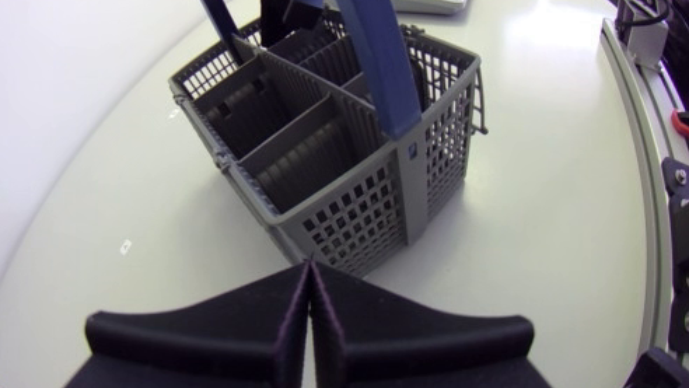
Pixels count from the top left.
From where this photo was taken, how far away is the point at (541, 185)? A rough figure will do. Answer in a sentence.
The z-distance from the camera to the point at (541, 185) is 24 cm.
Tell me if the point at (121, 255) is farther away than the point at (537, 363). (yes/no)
yes
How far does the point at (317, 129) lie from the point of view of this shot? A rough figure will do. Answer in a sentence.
As far as I can tell, the point at (317, 129) is 21 cm from the camera.
